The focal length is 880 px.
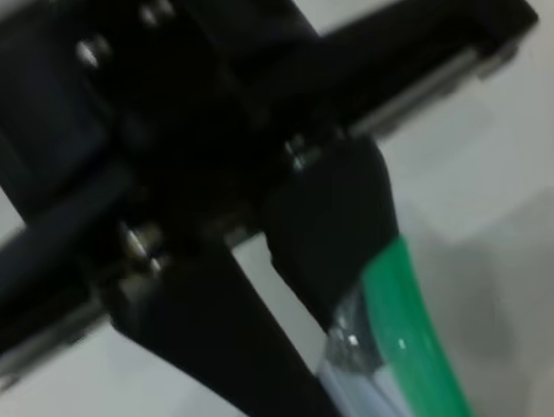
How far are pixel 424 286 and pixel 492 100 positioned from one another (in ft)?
0.247

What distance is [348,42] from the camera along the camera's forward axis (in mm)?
150

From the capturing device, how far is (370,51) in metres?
0.151

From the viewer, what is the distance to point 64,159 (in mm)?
139

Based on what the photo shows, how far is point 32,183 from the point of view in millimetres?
140

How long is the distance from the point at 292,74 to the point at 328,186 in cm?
1.9

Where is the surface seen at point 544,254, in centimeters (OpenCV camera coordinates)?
(7.8, 1.4, 26.4)

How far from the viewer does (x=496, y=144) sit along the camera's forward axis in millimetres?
297

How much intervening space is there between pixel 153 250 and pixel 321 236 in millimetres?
28

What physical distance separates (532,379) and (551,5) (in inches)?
5.79

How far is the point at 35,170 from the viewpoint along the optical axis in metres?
0.140

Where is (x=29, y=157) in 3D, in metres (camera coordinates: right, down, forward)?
(-0.039, -0.008, 0.140)

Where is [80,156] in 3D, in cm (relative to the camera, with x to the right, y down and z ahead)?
(-3.1, -0.8, 13.9)

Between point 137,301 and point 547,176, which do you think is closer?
point 137,301

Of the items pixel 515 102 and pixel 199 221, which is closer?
pixel 199 221

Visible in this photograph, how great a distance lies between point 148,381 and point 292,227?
16.4 centimetres

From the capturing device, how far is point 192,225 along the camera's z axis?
0.466ft

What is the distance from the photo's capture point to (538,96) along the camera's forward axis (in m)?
0.303

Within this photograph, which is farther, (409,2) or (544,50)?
(544,50)

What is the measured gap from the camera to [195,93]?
14.0 cm

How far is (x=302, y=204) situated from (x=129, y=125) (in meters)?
0.031
